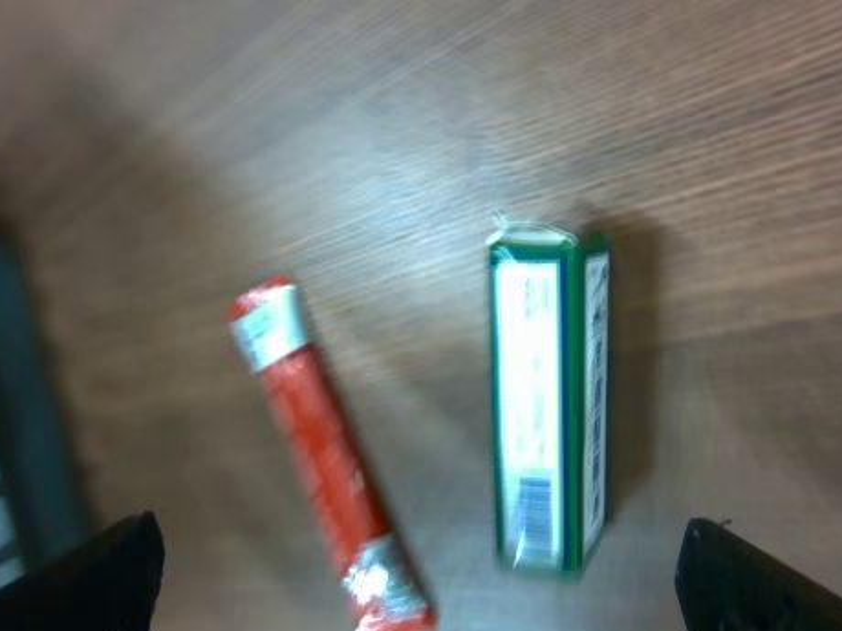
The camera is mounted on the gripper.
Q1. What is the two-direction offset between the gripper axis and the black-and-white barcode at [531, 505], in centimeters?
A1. right by 3.0 cm, down by 3.8 cm

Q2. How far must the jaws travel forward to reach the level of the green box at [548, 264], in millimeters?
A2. around 70 mm

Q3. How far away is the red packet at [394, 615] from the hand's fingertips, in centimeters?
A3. around 16.0 cm

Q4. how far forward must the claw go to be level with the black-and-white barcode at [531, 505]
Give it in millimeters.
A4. around 53 mm

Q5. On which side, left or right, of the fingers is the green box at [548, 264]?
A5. right

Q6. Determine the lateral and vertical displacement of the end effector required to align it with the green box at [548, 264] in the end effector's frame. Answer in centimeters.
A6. right by 3.2 cm, up by 2.4 cm

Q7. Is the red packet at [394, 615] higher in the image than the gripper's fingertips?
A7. no

